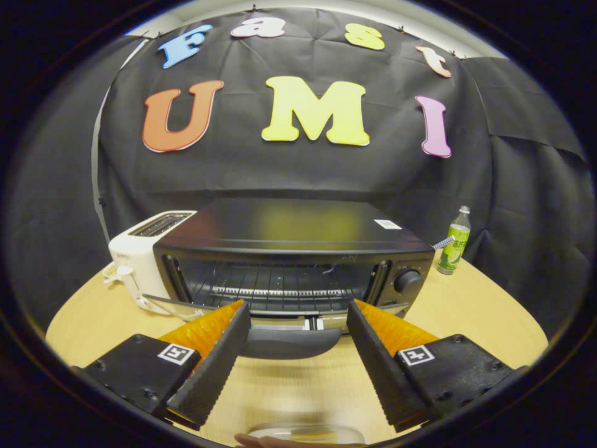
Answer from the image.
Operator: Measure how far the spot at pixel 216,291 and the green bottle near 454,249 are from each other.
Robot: roughly 0.541 meters
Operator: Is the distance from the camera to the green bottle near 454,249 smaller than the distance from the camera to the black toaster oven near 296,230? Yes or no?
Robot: no
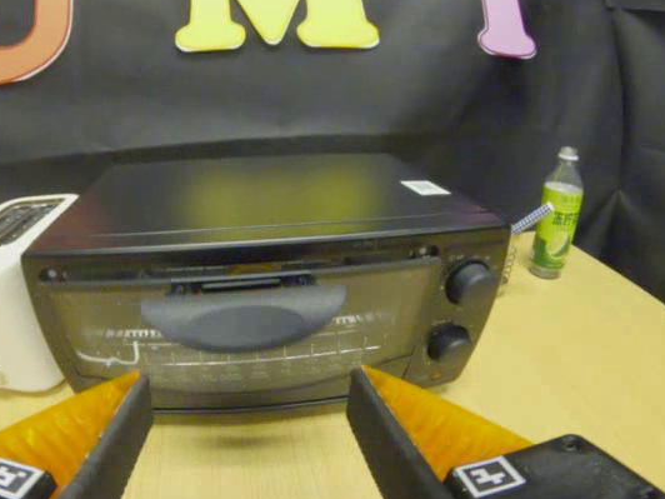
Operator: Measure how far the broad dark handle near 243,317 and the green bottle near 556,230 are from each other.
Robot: roughly 0.477 meters
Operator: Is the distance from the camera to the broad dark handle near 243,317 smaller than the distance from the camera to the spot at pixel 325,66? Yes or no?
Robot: yes
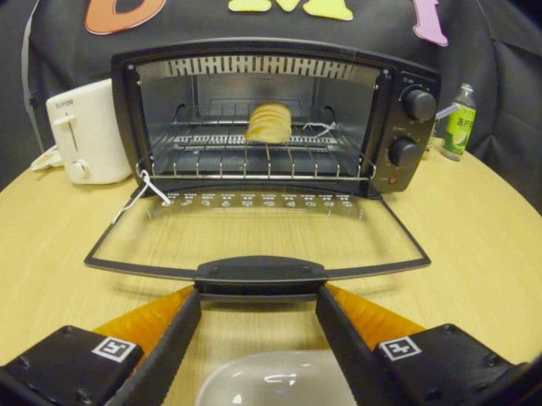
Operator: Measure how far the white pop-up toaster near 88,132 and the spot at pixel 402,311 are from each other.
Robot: roughly 0.384 meters
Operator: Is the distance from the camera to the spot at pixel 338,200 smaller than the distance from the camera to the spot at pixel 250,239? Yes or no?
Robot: no
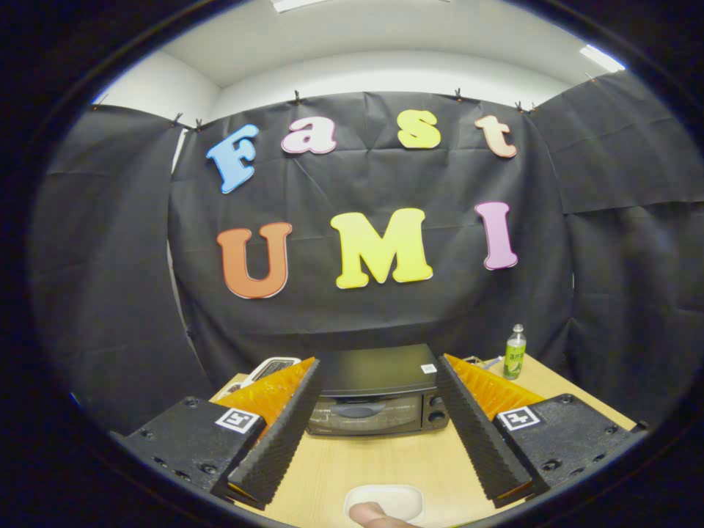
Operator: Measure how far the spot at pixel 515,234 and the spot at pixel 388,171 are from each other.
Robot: roughly 0.606 meters
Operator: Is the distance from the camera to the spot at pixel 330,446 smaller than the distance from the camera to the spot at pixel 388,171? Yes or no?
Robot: yes
